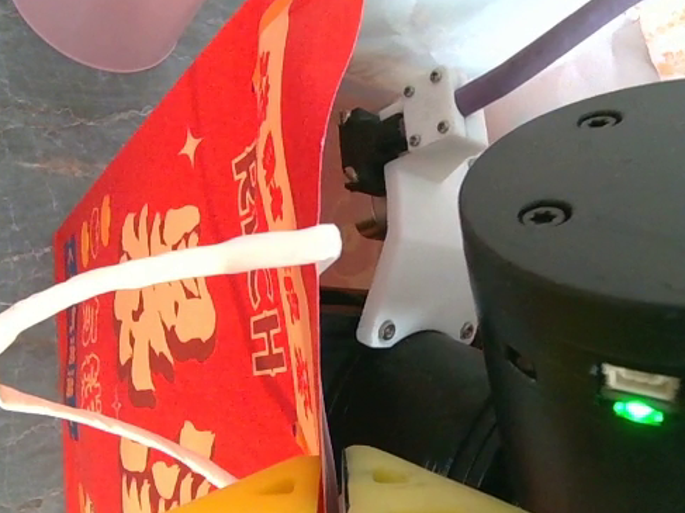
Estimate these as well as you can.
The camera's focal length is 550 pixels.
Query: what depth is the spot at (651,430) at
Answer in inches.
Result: Around 2.4in.
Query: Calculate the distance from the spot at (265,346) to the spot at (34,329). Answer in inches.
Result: Around 8.9in.
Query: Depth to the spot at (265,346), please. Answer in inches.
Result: Around 4.5in.
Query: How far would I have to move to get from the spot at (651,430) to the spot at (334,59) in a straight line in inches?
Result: Around 2.7in.
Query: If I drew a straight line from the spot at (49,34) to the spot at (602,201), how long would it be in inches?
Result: Around 13.5in.
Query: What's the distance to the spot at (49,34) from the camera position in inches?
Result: Around 12.6in.
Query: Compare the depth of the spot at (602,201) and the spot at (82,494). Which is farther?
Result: The spot at (82,494).
